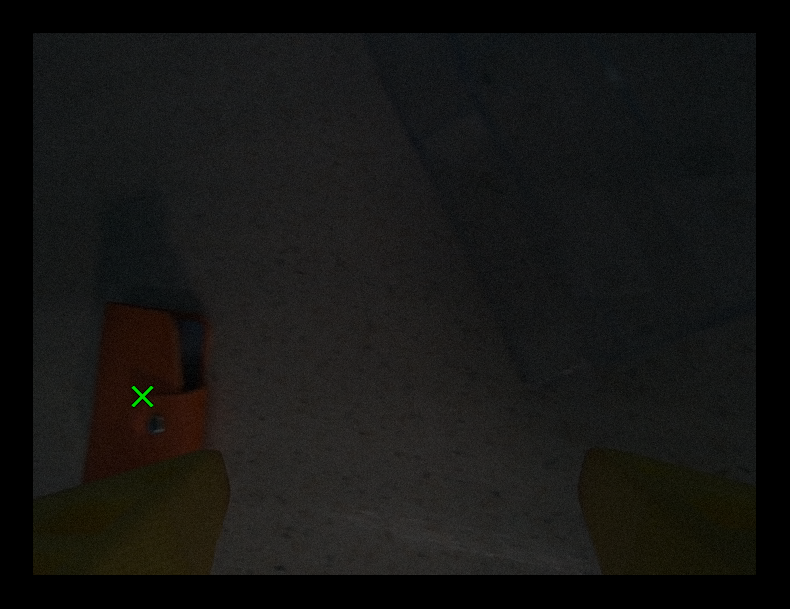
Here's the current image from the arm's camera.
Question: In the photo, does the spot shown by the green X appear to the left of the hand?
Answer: yes

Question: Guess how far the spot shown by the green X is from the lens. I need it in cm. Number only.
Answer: 20.6

